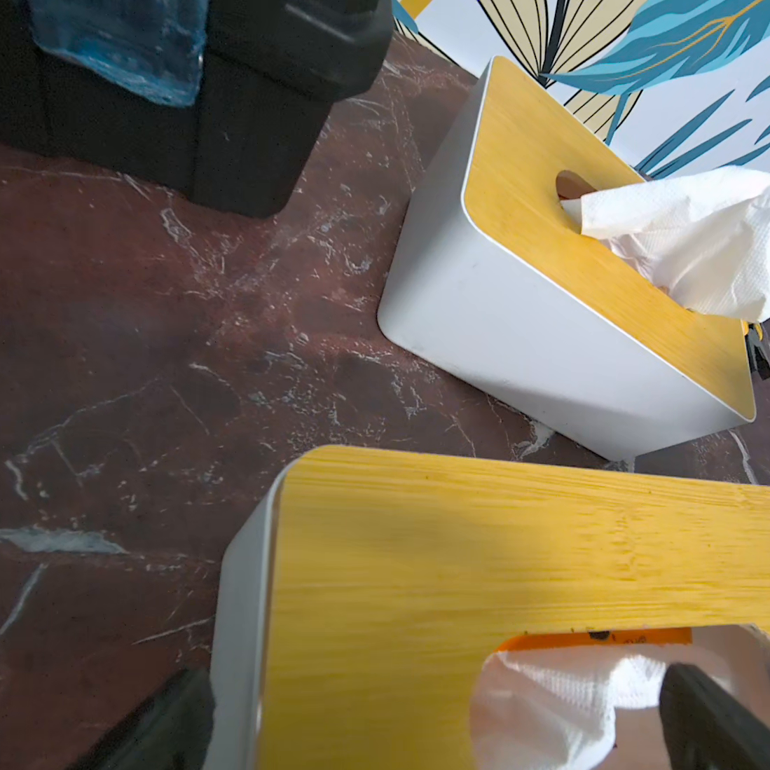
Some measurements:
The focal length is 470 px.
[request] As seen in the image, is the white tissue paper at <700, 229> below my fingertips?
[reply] No
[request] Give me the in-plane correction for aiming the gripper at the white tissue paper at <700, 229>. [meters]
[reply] 0.126 m to the right, then 0.062 m up
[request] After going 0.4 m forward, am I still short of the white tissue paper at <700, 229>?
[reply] No
